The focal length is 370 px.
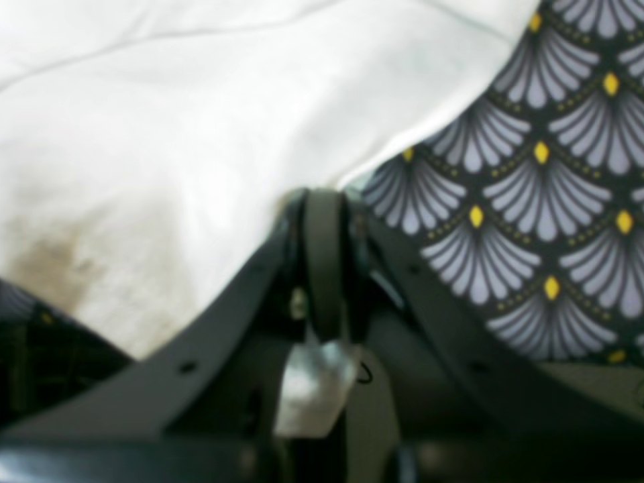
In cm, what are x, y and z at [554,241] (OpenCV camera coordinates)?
(6.5, 0.0, 10.0)

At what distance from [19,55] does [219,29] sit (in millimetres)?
88

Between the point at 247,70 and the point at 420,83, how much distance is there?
60 mm

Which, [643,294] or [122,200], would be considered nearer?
[643,294]

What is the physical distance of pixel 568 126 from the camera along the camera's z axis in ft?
0.331

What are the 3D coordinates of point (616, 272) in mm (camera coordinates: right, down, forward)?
(80, 8, 95)

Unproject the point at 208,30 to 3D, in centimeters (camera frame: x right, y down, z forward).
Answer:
(-4.1, -7.7, 13.6)

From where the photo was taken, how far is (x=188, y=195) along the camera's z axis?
0.123 metres

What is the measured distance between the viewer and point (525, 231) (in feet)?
0.335

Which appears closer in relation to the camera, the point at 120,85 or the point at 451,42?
the point at 451,42

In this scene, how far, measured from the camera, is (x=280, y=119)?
115 mm

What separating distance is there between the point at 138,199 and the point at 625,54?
153 millimetres

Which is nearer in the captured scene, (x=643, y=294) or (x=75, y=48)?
(x=643, y=294)

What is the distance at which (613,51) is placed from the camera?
9.8 cm

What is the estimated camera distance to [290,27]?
127mm

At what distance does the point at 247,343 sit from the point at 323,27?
0.106m

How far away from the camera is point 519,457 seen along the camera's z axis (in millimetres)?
36

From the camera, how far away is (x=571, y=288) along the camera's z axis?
0.098 meters

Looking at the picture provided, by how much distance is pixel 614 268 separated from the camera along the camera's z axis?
0.096 meters

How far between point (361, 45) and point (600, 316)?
0.106 meters

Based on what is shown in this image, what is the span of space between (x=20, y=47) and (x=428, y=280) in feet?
0.608
